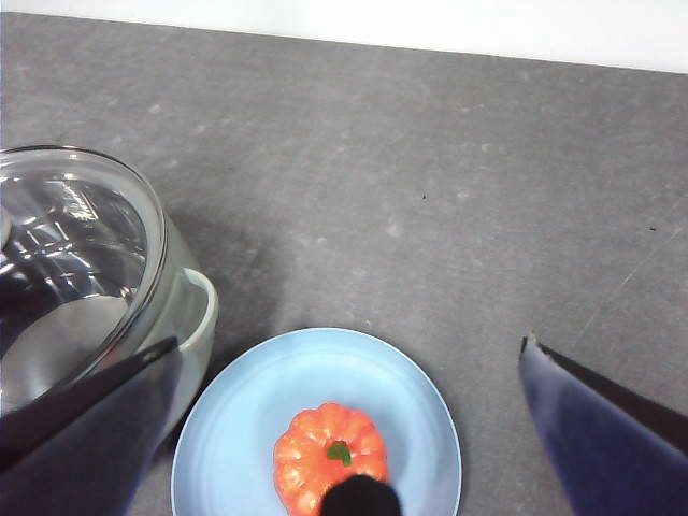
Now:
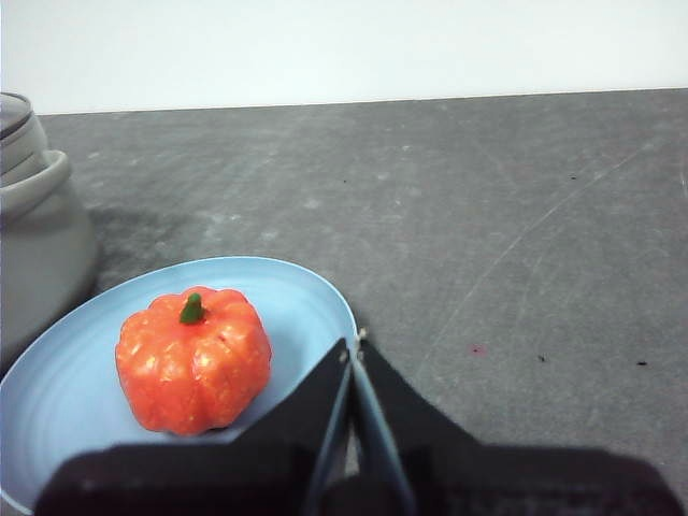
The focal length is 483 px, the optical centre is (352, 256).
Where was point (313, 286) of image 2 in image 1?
[414, 373]
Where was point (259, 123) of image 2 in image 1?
[323, 74]
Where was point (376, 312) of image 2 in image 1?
[465, 396]
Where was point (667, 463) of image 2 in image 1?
out of view
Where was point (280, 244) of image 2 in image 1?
[369, 289]
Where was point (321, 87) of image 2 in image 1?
[391, 27]
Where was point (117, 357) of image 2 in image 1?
[281, 483]
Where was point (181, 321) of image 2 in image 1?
[328, 458]
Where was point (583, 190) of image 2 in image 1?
[661, 252]
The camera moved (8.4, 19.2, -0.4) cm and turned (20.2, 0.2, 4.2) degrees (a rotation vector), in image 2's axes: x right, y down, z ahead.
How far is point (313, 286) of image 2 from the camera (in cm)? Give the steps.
Match in image 1: (414, 373)
Lens distortion: small
Without the rotation = (414, 373) rotated by (-20.2, -0.2, -4.2) degrees = (439, 573)
Shift in y = 573 - 286 = 287 px
Pixels from centre = 573 - 256 = 317 px
Depth = (focal length × move down - pixels from centre × move ahead) / shift = (483 × 19.2 - 317 × (-0.4)) / 287 = (9273.6 - (-126.8)) / 287 = 9400.4 / 287 = 32.8 cm
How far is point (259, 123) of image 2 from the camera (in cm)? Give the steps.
Match in image 1: (323, 74)
Lens distortion: small
Without the rotation = (323, 74) rotated by (-20.2, -0.2, -4.2) degrees = (317, 255)
Shift in y = 255 - 123 = 132 px
Pixels from centre = 255 - 256 = -1 px
Depth = (focal length × move down - pixels from centre × move ahead) / shift = (483 × 19.2 - (-1) × (-0.4)) / 132 = (9273.6 - 0.4) / 132 = 9273.2 / 132 = 70.3 cm
